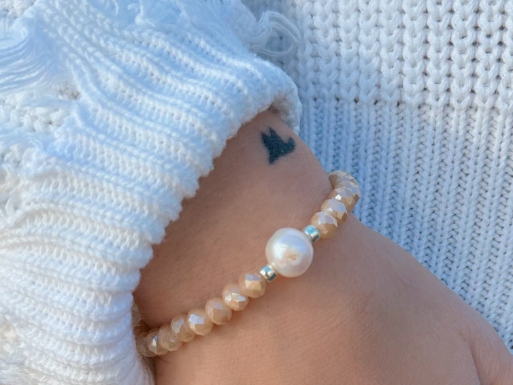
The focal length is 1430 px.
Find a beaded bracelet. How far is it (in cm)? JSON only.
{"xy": [254, 286], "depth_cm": 34.3}
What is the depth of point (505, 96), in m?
0.377
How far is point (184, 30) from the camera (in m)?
0.349
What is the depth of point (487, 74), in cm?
37.4
